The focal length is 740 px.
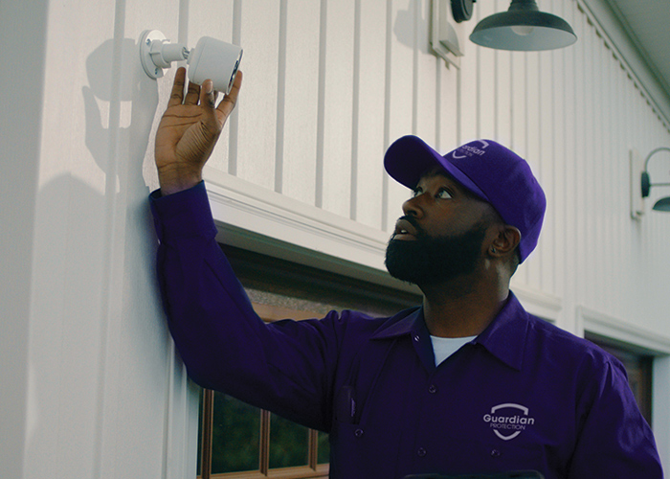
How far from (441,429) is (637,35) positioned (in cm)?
408

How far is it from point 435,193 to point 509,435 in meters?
0.58

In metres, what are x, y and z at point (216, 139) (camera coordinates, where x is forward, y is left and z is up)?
(1.34, 0.21, 0.18)

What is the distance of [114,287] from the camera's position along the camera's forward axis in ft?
4.14

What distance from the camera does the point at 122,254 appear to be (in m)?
1.28

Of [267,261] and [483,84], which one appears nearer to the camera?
[267,261]

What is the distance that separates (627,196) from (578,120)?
1.05 metres

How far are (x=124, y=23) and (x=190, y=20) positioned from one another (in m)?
0.21

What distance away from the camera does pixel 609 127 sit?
4352mm

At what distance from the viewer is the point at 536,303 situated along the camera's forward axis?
3066 mm

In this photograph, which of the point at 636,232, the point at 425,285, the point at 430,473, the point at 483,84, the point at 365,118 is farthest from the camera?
the point at 636,232

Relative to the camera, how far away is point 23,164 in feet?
3.66

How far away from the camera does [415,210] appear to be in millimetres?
1714

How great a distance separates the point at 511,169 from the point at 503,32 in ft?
2.97

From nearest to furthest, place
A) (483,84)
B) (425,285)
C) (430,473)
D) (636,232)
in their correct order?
(430,473), (425,285), (483,84), (636,232)

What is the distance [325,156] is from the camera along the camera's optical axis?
191 cm

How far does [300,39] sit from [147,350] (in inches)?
34.5

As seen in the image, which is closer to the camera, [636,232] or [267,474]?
[267,474]

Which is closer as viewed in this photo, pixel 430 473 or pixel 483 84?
pixel 430 473

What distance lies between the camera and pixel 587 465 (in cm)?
144

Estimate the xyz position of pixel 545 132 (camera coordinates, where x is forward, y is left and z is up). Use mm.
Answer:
(3375, -960, 487)

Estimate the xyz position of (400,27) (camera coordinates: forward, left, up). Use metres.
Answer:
(2.29, -0.20, 0.66)

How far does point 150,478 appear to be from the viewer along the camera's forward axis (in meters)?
1.35
